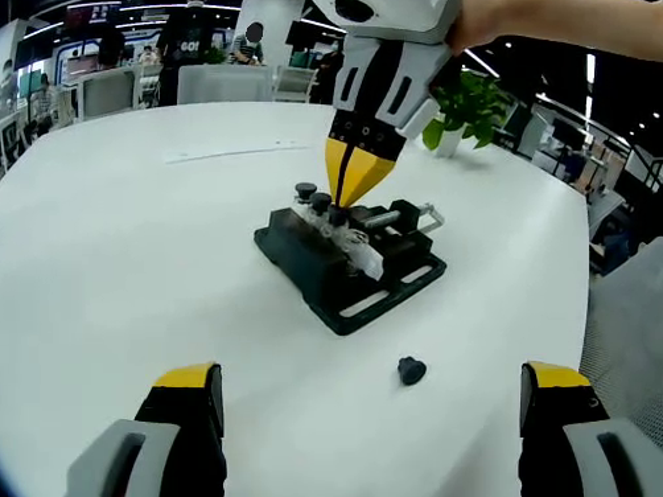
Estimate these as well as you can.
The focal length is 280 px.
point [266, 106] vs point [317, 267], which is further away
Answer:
point [266, 106]
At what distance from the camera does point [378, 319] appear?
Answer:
21.1 centimeters
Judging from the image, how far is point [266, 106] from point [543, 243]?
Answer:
99.3 centimeters
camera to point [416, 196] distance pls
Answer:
43.8 centimeters
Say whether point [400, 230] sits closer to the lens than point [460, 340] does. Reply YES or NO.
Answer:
NO
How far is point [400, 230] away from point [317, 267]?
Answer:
13.1 centimeters
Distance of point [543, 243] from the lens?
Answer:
40.2 centimeters
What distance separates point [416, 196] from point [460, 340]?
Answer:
29.0 centimeters
